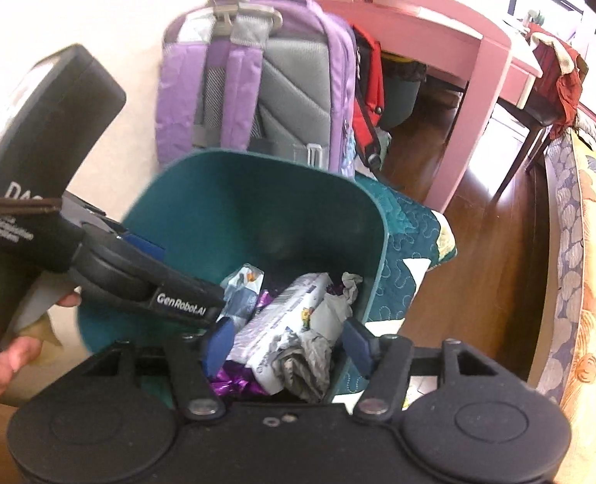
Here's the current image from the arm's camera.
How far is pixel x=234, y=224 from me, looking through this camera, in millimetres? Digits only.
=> 353
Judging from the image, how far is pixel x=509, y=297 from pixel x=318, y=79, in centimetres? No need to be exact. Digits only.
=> 101
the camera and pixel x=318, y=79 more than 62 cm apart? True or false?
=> false
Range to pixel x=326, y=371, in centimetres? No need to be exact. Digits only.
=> 20
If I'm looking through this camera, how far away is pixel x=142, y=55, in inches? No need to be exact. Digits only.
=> 14
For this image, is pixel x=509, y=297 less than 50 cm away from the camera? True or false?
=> false
